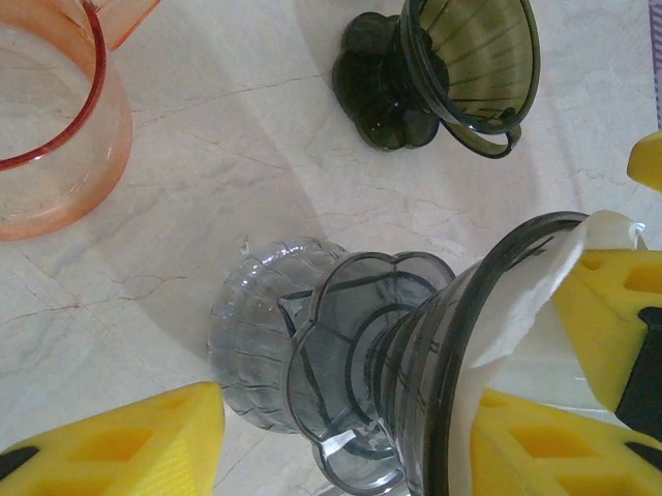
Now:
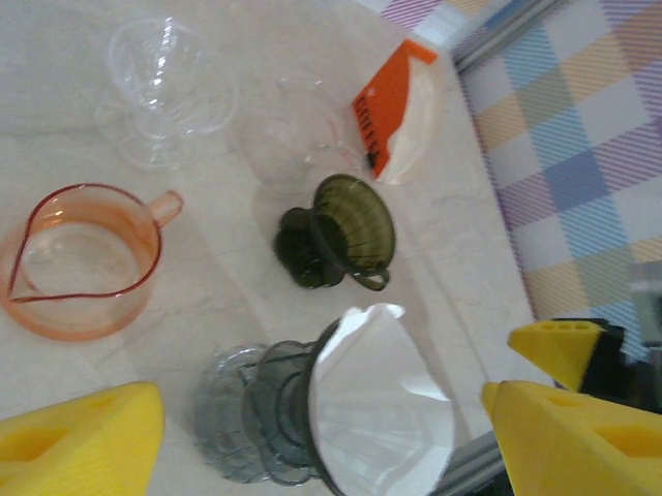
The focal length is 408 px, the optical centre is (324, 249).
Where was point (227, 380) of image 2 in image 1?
[263, 299]
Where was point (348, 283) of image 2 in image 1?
[442, 143]
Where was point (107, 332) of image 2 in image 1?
[63, 221]
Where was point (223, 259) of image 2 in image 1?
[251, 100]
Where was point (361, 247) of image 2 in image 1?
[474, 84]
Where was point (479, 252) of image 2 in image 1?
[614, 102]
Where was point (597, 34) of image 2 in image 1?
out of view
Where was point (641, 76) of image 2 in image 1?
out of view
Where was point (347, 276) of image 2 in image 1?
[442, 131]
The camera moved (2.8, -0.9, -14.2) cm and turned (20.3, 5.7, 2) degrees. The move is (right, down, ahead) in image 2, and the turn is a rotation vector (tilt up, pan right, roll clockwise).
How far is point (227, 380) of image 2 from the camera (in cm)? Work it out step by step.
In image 1: (263, 299)
Lens distortion: small
With the camera's turn undone = (263, 299) rotated by (-20.3, -5.7, -2) degrees = (215, 466)
Parallax in y = 466 − 380 = 86 px
Pixels from centre = 466 − 249 = 217 px
Depth = (focal length × move down − pixels from centre × move ahead) / parallax = (408 × (-0.9) − 217 × (-14.2)) / 86 = (-367.2 − (-3081.4)) / 86 = 2714.2 / 86 = 31.6 cm
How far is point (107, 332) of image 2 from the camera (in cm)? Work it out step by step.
In image 1: (63, 221)
Lens distortion: small
With the camera's turn undone = (63, 221) rotated by (-20.3, -5.7, -2) degrees = (-11, 384)
Parallax in x = -11 − 107 = -118 px
Pixels from centre = -11 − 324 = -335 px
Depth = (focal length × move right − pixels from centre × move ahead) / parallax = (408 × 2.8 − (-335) × (-14.2)) / (-118) = (1142.4 − 4757) / (-118) = -3614.6 / (-118) = 30.6 cm
